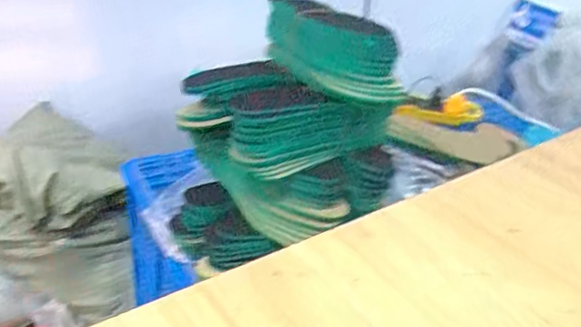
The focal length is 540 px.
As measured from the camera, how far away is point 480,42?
197.1cm

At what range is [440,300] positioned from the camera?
0.511m

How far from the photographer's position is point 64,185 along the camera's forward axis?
3.756ft

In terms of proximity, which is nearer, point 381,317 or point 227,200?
point 381,317

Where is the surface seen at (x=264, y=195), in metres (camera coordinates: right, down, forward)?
(-0.037, 0.044, 0.763)

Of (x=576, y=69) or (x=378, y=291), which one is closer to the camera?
(x=378, y=291)

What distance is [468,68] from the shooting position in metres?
1.993

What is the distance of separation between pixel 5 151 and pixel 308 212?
0.828 m

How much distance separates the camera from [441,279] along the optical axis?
1.758ft

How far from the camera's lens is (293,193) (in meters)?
0.758

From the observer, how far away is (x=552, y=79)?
1620 mm

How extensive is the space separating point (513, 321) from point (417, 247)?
0.118m

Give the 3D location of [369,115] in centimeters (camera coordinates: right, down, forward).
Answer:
(10.9, -6.6, 74.8)

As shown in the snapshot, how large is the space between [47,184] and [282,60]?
2.069 ft

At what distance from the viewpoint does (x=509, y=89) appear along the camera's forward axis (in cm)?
189.0

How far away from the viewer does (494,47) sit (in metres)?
1.976

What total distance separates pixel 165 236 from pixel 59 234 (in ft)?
1.722

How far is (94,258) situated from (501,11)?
5.161ft

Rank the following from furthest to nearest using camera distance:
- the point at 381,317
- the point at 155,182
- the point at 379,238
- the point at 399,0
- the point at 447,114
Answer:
the point at 399,0 > the point at 447,114 > the point at 155,182 > the point at 379,238 > the point at 381,317

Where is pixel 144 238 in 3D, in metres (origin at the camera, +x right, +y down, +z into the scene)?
(-0.358, 0.185, 1.334)

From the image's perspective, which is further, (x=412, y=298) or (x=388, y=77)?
(x=388, y=77)

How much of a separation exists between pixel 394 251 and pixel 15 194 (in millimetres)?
901

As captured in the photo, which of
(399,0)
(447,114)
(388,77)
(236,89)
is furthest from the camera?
(399,0)
